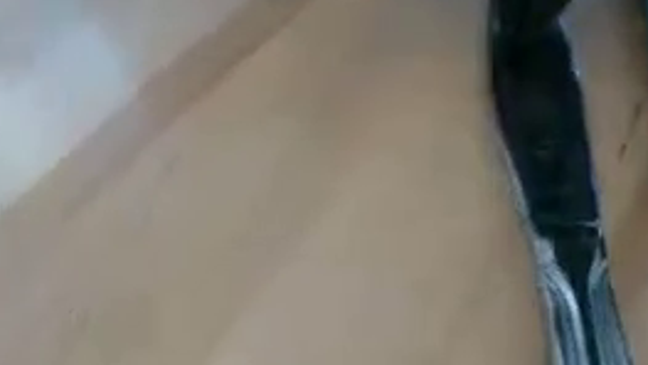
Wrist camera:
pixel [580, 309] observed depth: 12 cm
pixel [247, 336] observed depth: 13 cm
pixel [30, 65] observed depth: 19 cm
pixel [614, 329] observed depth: 12 cm
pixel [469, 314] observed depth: 13 cm
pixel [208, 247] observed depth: 14 cm
